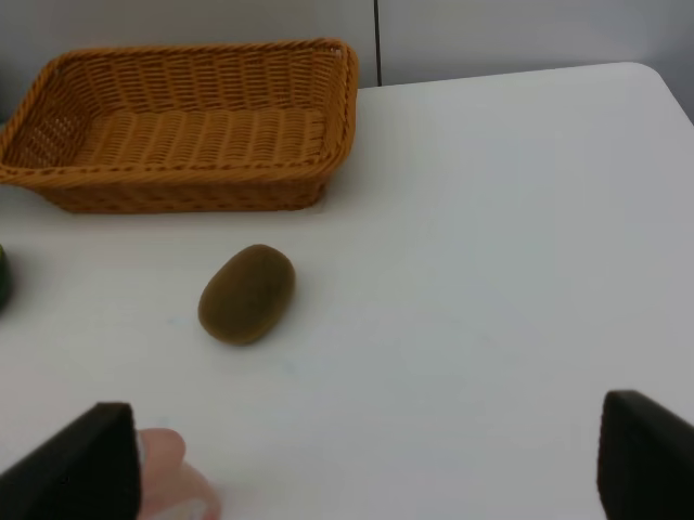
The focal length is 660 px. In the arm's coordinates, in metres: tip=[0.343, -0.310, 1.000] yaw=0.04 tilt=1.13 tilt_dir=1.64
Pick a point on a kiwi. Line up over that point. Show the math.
Kiwi: at (246, 295)
Where the gripper would land: below the image
Offset right in the image ≈ -0.078 m
Offset up in the image ≈ 0.229 m
Image right, in the arm's axes = (cos(yaw), sin(yaw)) = (cos(0.04), sin(0.04)) = (0.999, 0.040)
Image up, in the arm's axes = (-sin(yaw), cos(yaw)) = (-0.040, 0.999)
Move = offset right * image right + offset up * image up = -0.078 * (0.999, 0.040) + 0.229 * (-0.040, 0.999) = (-0.087, 0.226) m
New position = tip + move = (0.343, -0.310) + (-0.087, 0.226) = (0.256, -0.084) m
Distance to move = sqrt((-0.087)^2 + 0.226^2) = 0.242 m
Lined up already (within 0.02 m)? 0.242 >= 0.02, so no
